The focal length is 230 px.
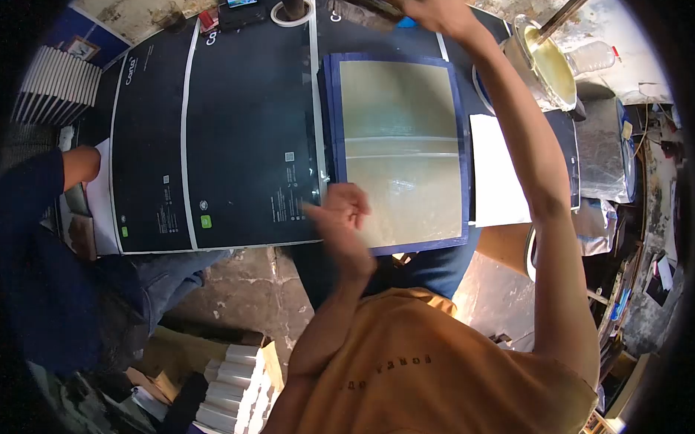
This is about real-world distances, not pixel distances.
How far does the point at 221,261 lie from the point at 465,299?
1.70 meters

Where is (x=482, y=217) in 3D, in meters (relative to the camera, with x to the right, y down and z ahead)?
(0.291, 0.001, 0.431)

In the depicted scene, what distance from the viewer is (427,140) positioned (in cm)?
31.5

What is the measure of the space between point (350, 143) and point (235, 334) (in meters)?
1.62

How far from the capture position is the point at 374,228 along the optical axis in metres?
0.33

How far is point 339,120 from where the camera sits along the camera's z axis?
0.31 meters

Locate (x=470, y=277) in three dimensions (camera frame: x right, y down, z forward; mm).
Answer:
(888, 438, 1429)

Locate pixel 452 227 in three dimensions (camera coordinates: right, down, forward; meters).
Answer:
(0.167, 0.017, 0.337)

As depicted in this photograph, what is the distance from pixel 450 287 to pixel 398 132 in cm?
41.1

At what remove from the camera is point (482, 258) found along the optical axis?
1407 millimetres

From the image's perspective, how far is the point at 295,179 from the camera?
0.40 m

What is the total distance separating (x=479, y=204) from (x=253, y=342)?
63.90 inches

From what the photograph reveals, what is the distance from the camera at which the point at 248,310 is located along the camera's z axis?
131.1 cm

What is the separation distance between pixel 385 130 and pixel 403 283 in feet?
1.23

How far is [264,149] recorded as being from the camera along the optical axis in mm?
383

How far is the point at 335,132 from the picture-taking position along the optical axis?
12.21 inches

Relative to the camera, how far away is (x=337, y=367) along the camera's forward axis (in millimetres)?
275

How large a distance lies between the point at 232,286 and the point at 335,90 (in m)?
1.37
